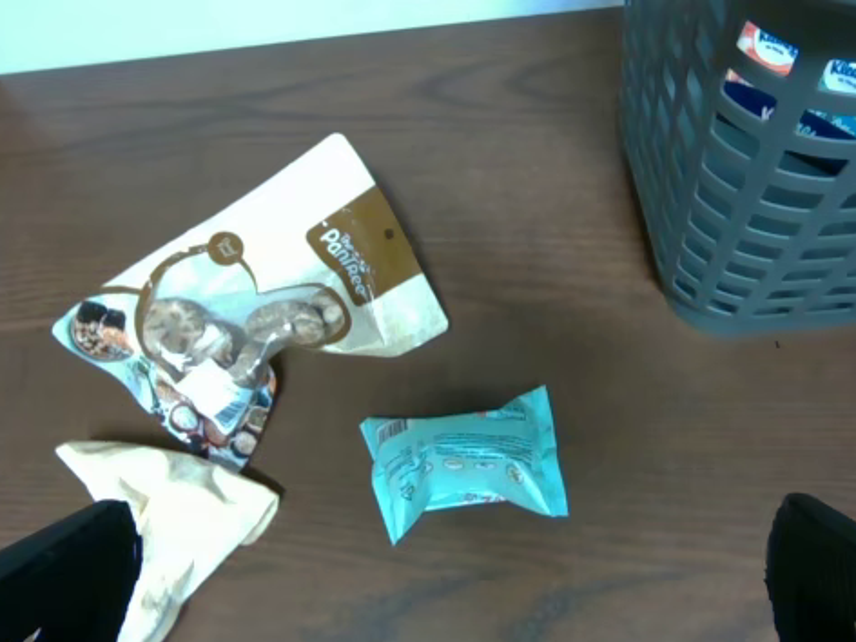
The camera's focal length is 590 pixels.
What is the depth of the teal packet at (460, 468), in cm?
35.8
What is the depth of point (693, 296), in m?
0.377
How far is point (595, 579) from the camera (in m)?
0.343
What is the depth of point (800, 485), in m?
0.350
